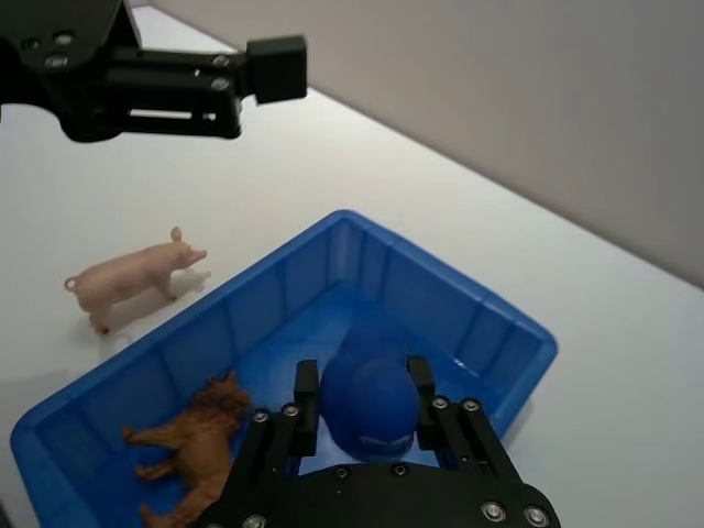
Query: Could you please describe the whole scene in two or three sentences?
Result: A blue plastic bin sits on a white surface, with a brown animal figure lying inside it and a pink toy pig standing outside. A black gripper is at the bottom of the view, with a rounded blue object between its fingers. Another black mechanical part reaches in from the upper left, and a plain grey wall is in the background.
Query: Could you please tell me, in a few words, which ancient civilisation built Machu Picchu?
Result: The Inca civilisation
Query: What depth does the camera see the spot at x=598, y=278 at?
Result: 411 millimeters.
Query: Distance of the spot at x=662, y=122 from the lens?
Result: 374 millimeters.
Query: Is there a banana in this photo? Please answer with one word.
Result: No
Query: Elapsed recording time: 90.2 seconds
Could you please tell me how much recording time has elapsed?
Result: The elapsed recording time is 90.2 seconds.
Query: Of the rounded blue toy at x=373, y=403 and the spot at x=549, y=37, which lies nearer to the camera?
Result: The rounded blue toy at x=373, y=403.
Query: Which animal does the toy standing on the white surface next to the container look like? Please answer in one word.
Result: Pig
